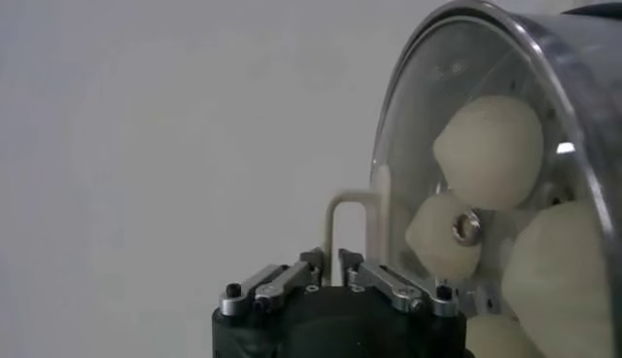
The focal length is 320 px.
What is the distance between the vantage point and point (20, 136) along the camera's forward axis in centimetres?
52.8

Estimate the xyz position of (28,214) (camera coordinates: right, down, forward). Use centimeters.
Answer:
(-46.3, 4.9, 52.1)

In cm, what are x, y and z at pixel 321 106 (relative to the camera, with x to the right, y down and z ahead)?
(1.7, -13.0, 54.0)

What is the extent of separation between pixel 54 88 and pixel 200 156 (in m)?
0.274

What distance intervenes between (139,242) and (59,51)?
35.3 centimetres

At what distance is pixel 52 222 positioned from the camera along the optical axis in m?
0.521

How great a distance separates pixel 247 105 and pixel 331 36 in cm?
18.8

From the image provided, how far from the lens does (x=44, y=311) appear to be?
51.1 cm

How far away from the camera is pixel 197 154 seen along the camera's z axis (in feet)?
1.741

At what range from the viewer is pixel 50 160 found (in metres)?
0.526

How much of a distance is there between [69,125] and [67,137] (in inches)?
0.78

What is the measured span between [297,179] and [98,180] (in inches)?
12.98

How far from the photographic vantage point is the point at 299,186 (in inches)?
20.82

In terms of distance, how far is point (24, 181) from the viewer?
0.524 meters

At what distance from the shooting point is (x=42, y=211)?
0.521 metres

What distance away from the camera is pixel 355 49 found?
1.798 ft

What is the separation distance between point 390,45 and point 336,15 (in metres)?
0.106

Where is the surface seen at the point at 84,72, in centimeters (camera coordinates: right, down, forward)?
(-38.5, -18.9, 53.7)
